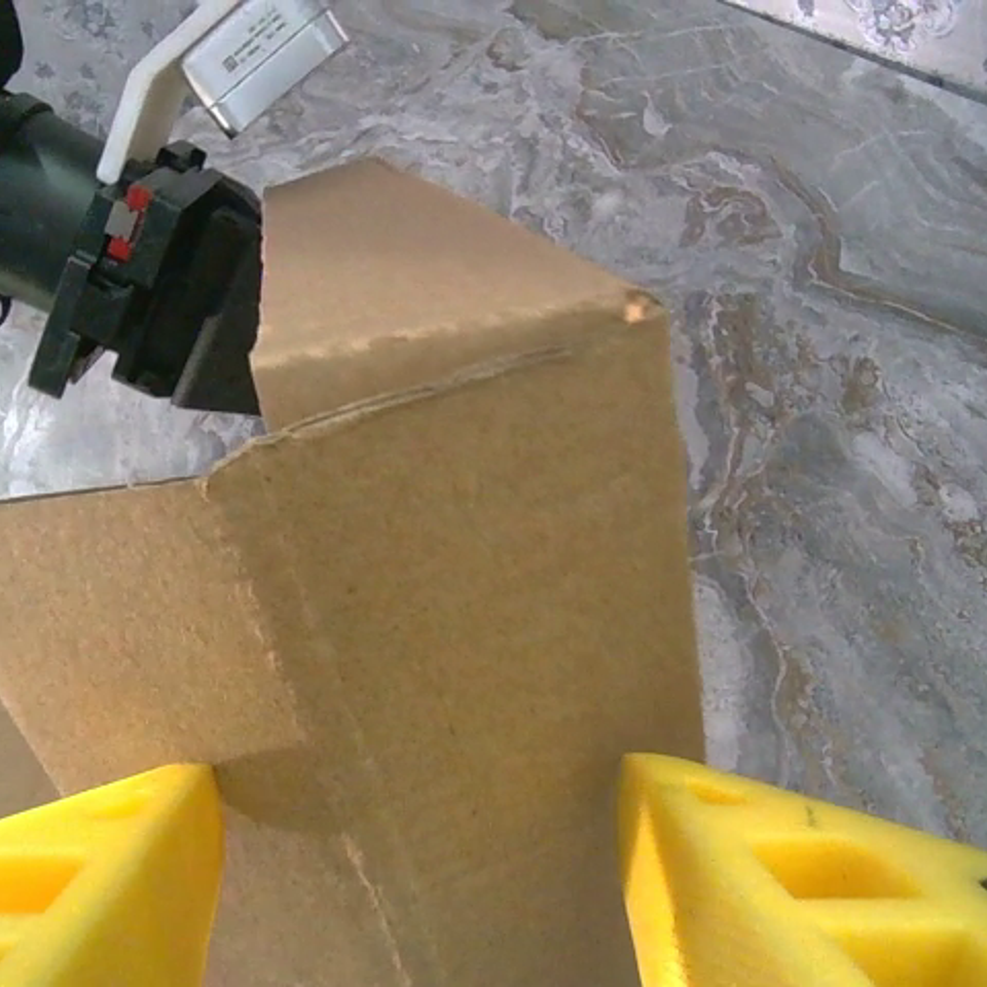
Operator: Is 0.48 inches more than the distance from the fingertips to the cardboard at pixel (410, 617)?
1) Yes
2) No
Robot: 2
